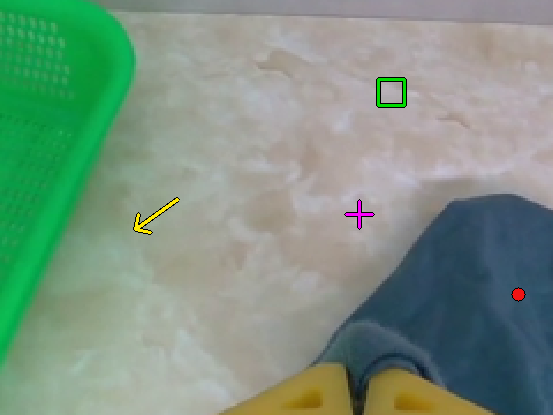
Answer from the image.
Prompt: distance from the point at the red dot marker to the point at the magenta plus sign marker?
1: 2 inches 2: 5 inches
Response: 2

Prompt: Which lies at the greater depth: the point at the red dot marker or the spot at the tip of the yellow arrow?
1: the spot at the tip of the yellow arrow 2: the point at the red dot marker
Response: 1

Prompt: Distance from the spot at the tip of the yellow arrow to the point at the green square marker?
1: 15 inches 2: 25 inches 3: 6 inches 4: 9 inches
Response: 4

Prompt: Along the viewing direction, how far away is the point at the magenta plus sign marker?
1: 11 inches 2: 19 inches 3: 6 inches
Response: 2

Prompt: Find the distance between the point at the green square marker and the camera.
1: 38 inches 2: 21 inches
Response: 2

